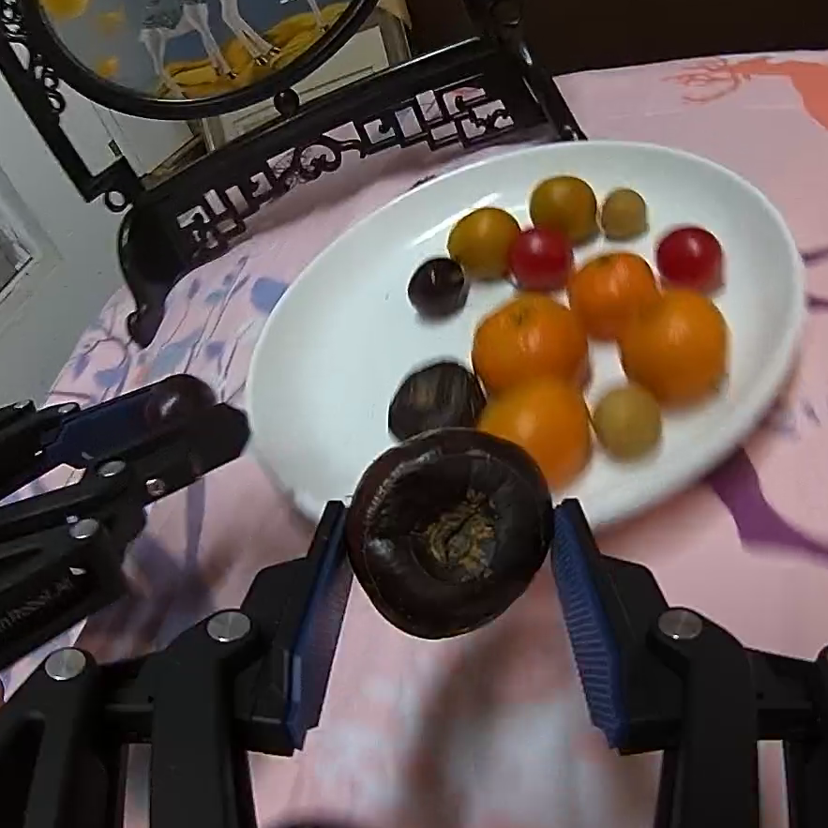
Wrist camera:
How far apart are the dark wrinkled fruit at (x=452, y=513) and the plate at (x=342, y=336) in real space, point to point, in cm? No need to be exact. Approx. 21 centimeters
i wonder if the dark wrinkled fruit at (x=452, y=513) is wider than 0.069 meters No
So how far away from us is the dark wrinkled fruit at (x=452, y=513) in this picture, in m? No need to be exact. Approx. 0.11 meters
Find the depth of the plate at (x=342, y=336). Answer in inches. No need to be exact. Approx. 12 inches
